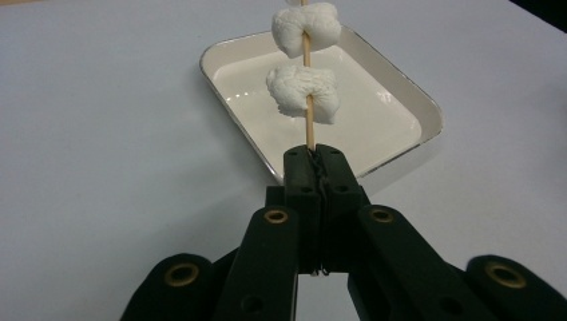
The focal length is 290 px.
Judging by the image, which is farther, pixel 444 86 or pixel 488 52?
pixel 488 52

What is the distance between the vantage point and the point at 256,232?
0.220ft

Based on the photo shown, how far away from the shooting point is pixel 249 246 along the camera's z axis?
62 millimetres

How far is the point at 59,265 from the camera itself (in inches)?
5.56

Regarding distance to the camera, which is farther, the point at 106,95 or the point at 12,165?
the point at 106,95

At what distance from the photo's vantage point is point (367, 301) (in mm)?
68

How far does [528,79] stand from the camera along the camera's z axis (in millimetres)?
307

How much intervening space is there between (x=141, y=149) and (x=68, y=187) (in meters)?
0.04

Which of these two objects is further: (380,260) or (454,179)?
(454,179)

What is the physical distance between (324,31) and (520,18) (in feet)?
1.47

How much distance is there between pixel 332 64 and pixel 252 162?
131mm

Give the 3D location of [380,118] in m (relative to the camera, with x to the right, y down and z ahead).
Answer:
(0.078, -0.034, 0.234)

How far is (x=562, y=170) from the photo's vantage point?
236 millimetres

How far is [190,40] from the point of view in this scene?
0.26 metres

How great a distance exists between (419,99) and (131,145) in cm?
21.8

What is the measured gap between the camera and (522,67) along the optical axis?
31.9 centimetres

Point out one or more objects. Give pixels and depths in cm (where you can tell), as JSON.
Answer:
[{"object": "skewer", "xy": [308, 126]}, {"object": "tray", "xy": [413, 100], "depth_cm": 23.9}, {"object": "marshmallows", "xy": [302, 92], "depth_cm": 9.2}]

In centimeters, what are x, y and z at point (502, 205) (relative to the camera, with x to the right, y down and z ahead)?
(15.6, 3.2, 20.5)
